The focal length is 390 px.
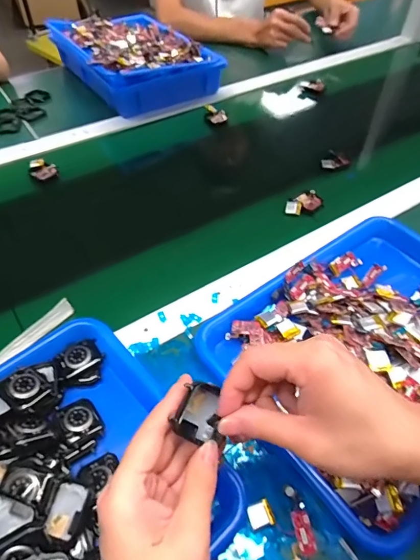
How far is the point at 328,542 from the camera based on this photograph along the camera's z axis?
315mm

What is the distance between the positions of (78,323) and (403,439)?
308 millimetres

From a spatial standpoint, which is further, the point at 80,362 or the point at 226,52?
the point at 226,52

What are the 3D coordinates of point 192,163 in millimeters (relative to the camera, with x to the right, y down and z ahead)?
(-57, -378, 1264)

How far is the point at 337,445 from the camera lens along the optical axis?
22.5 centimetres

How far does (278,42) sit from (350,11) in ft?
0.595

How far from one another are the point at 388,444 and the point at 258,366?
0.266 feet

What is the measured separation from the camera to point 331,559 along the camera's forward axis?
30.9 cm

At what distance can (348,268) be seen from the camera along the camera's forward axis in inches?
19.22

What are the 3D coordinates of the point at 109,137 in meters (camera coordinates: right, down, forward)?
(-0.205, -0.290, 0.794)

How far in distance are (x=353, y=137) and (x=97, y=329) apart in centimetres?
121.8

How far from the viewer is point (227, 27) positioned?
961 millimetres

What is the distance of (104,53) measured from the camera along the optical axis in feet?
2.348

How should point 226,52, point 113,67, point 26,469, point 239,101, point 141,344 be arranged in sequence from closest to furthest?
point 26,469 < point 141,344 < point 113,67 < point 226,52 < point 239,101

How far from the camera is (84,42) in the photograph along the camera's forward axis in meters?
0.783

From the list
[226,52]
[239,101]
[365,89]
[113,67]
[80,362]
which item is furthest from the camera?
[239,101]

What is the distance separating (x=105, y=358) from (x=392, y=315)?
311 mm

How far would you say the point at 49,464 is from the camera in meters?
0.321

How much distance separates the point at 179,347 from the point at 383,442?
0.246 m

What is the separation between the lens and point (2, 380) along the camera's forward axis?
34.7 centimetres

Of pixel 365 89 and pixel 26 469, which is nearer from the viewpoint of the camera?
pixel 26 469

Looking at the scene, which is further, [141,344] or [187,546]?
[141,344]

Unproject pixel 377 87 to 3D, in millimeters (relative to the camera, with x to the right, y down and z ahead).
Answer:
(489, -561, 1138)
